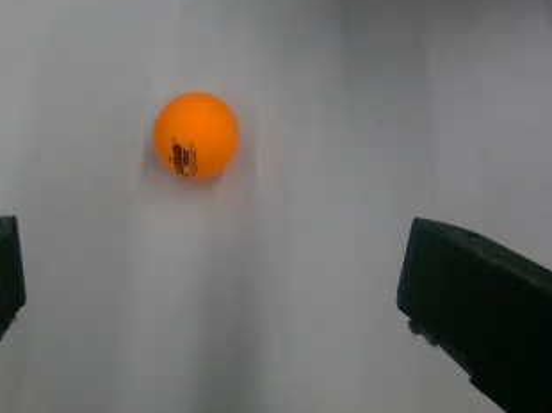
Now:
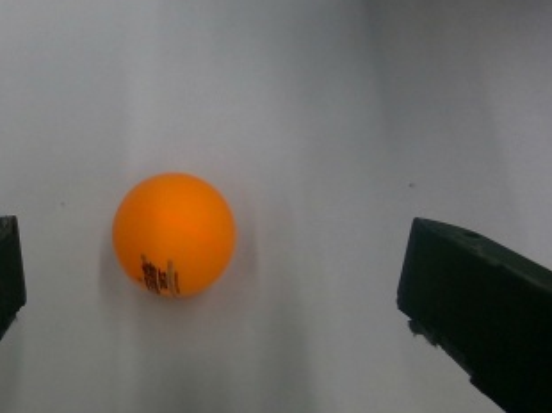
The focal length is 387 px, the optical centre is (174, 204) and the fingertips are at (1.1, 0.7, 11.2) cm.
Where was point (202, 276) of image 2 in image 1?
[214, 160]
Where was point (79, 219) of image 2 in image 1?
[127, 133]
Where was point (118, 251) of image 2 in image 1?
[156, 141]
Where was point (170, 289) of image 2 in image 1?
[190, 165]
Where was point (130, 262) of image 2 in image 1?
[164, 146]
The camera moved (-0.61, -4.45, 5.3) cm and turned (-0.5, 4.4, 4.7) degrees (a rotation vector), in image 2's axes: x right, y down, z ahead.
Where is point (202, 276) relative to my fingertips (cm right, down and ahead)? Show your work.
Match in image 1: (214, 160)
Lens distortion: small
With the camera's turn undone = (214, 160) rotated by (0.5, -4.4, -4.7) degrees = (180, 155)
Parallax in y = 155 − 276 = -121 px
Pixels from centre = 155 − 204 = -49 px
Depth = (focal length × move down − pixels from centre × move ahead) ÷ parallax = (387 × (-4.45) − (-49) × 5.3) ÷ (-121) = (-1722.15 − (-259.7)) ÷ (-121) = -1462.45 ÷ (-121) = 12.1 cm
Right of the camera = (x − centre x) × depth ÷ focal length = (202 − 174) × 12.1 ÷ 387 = 0.9 cm
Down from the camera = (y − centre y) × depth ÷ focal length = (276 − 204) × 12.1 ÷ 387 = 2.3 cm
Offset = (right, down, depth) − fingertips = (0.9, 2.3, 12.1) − (1.1, 0.7, 11.2) = (-0.2, 1.6, 0.9) cm
If I closed now, would that point be between the fingertips? no
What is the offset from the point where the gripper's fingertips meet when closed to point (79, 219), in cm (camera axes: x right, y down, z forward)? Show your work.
Match in image 1: (127, 133)
Lens distortion: small
With the camera's turn undone = (127, 133) rotated by (0.5, -4.4, -4.7) degrees = (91, 134)
Parallax in y = 134 − 219 = -85 px
Pixels from centre = 134 − 204 = -70 px
Depth = (focal length × move down − pixels from centre × move ahead) ÷ parallax = (387 × (-4.45) − (-70) × 5.3) ÷ (-85) = (-1722.15 − (-371)) ÷ (-85) = -1351.15 ÷ (-85) = 15.9 cm
Right of the camera = (x − centre x) × depth ÷ focal length = (79 − 174) × 15.9 ÷ 387 = -3.9 cm
Down from the camera = (y − centre y) × depth ÷ focal length = (219 − 204) × 15.9 ÷ 387 = 0.6 cm
Offset = (right, down, depth) − fingertips = (-3.9, 0.6, 15.9) − (1.1, 0.7, 11.2) = (-5.0, -0.1, 4.7) cm
If I closed now, would that point be between the fingertips? no
